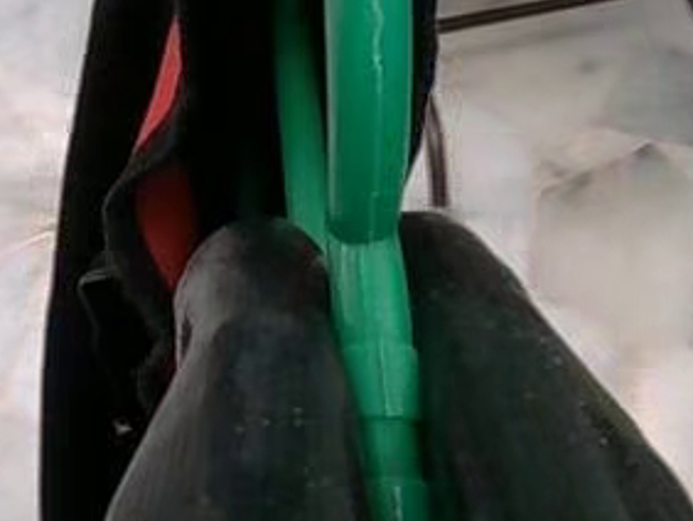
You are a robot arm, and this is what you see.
1. How far into the scene is point [185, 15], counting from the camera in centimeters? Number only.
10.8
2. What's the z-distance of point [635, 367] from the camera in centimeters? Number only.
106.1
3. Point [652, 357] and point [261, 232]: which one is nearer to the camera?
point [261, 232]
4. I'd like the distance from the camera to point [568, 237]. (in centimeters) Number only.
115.5
5. dist point [185, 15] to point [652, 357] in centimeters? Number only.
103.1
